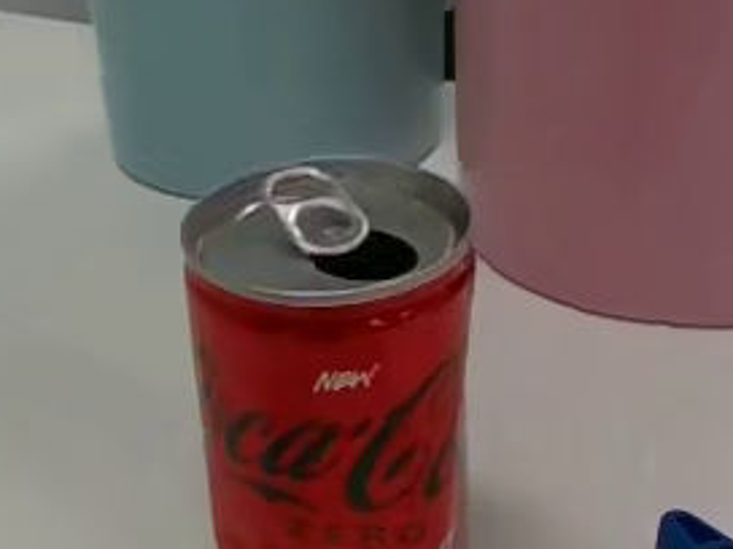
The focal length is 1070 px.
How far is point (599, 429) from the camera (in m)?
0.290
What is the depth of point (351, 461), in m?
0.184
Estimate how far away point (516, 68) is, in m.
0.321
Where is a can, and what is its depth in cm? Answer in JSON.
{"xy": [332, 340], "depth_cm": 17.1}
